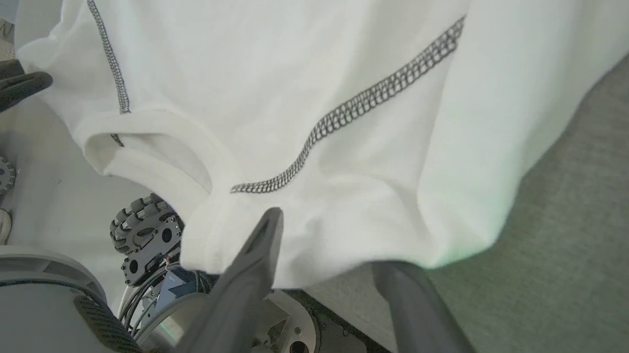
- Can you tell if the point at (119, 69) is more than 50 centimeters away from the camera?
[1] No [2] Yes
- 1
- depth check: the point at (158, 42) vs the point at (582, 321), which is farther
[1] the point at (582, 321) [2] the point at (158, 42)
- 2
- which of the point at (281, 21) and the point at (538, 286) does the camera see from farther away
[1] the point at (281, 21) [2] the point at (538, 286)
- 1
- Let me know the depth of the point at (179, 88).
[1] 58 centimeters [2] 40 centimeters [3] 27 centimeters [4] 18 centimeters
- 4
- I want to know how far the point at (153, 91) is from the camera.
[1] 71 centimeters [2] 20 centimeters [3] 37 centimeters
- 2
